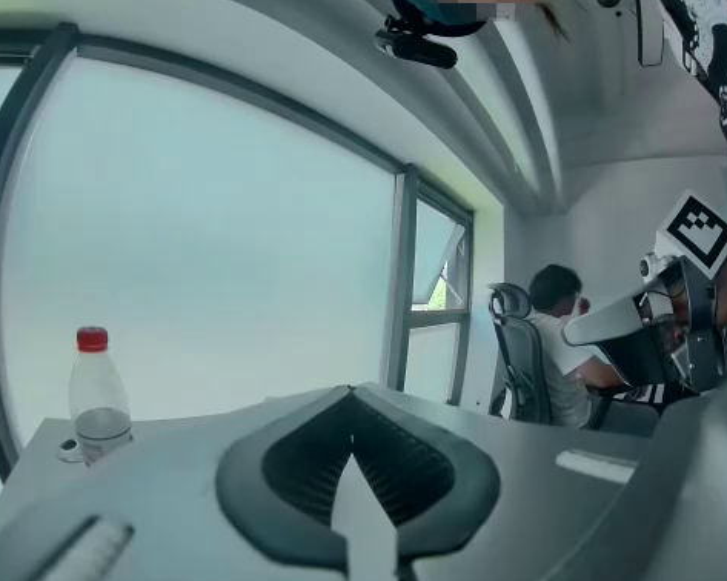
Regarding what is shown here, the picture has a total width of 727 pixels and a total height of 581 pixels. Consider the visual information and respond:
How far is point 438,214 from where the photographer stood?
5.679 feet

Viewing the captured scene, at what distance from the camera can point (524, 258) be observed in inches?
90.08

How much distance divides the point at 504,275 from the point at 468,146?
987 mm

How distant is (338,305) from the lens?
104.3 cm

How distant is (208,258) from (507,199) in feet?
8.051

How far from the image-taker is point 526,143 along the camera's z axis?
1117 millimetres

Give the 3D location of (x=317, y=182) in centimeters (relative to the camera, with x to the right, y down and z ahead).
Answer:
(-19.8, -46.8, 92.7)

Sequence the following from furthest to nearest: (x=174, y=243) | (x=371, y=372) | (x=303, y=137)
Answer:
(x=371, y=372), (x=303, y=137), (x=174, y=243)

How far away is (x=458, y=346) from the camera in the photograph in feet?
5.985

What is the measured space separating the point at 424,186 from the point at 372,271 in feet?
2.150

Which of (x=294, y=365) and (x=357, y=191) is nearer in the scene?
(x=294, y=365)

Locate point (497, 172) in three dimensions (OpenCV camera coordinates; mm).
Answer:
(1057, -907, 1554)

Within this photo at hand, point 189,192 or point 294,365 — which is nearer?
point 189,192

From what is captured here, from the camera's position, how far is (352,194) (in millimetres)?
1066

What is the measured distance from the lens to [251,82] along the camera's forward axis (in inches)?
23.90

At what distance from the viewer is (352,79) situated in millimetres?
628

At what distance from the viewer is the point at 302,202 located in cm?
88.4

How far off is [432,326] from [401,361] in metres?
0.474

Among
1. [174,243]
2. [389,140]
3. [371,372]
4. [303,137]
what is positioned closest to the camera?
[174,243]

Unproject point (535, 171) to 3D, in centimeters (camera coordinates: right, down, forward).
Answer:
(127.6, -85.5, 136.5)

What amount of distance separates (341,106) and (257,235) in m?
0.625

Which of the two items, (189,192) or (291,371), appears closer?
(189,192)

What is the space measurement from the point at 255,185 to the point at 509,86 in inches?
51.59
